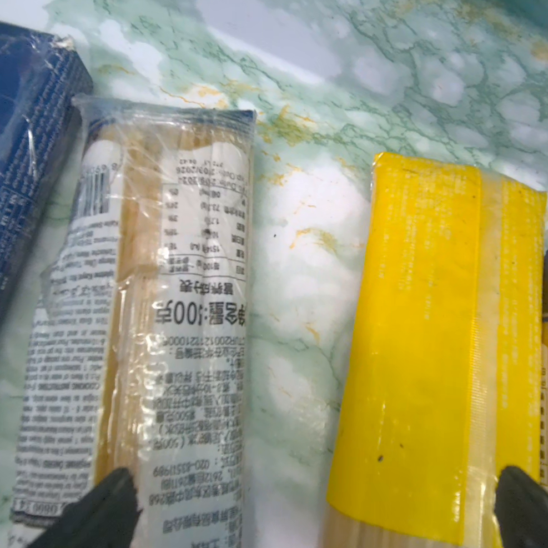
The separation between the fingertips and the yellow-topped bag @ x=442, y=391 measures 6.6 cm.
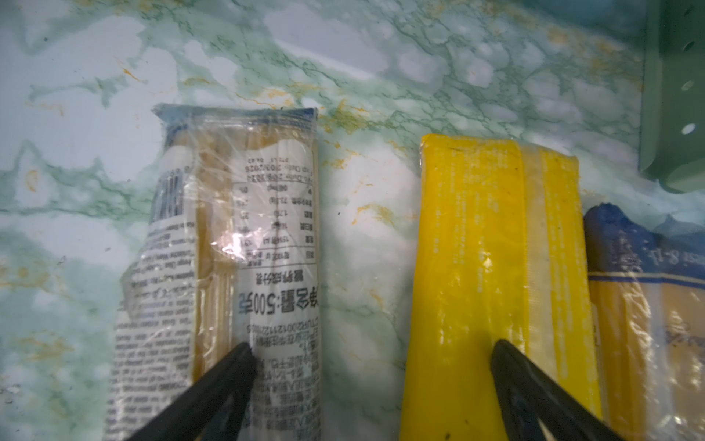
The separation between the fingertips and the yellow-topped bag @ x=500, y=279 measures 6.0 cm.
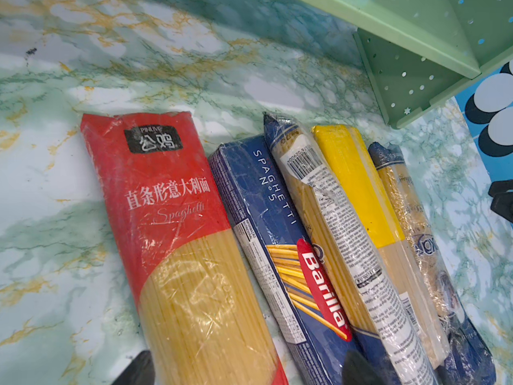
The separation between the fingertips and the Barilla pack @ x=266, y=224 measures 12.9 cm.
